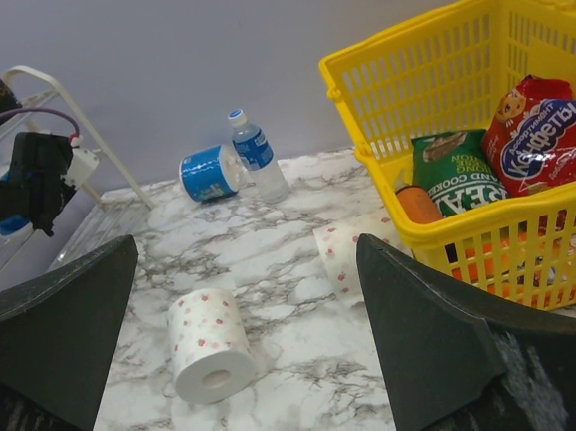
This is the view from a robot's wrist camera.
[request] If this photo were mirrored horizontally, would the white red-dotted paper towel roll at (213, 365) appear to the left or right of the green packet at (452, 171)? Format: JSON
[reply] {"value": "right"}
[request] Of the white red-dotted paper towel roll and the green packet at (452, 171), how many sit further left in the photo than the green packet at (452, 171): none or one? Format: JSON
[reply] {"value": "one"}
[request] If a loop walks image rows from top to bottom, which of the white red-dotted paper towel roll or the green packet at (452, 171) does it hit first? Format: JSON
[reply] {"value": "the green packet"}
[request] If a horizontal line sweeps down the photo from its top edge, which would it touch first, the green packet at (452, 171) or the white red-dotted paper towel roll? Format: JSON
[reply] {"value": "the green packet"}
